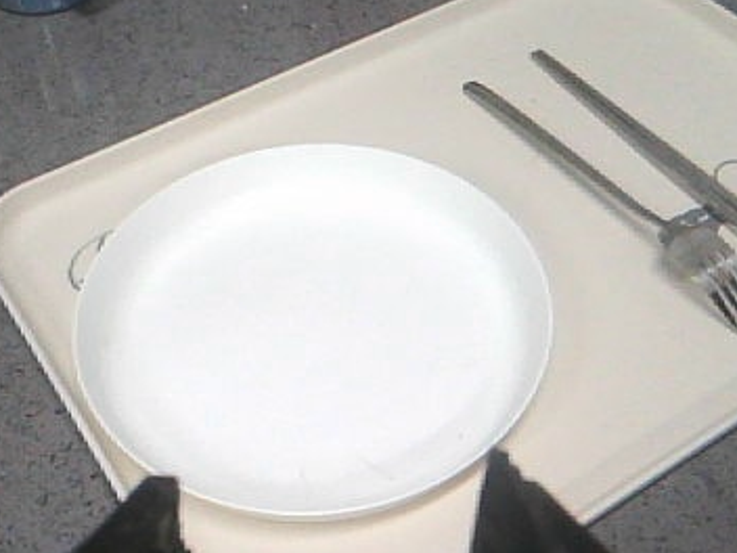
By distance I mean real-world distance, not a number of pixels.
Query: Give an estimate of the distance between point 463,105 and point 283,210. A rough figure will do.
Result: approximately 112 mm
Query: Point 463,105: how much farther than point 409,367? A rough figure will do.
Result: approximately 110 mm
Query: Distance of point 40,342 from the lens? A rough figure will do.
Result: approximately 402 mm
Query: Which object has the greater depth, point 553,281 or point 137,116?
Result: point 137,116
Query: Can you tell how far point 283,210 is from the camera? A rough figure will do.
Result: approximately 451 mm
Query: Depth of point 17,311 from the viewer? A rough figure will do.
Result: approximately 410 mm
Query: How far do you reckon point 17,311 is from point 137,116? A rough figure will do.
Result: approximately 137 mm
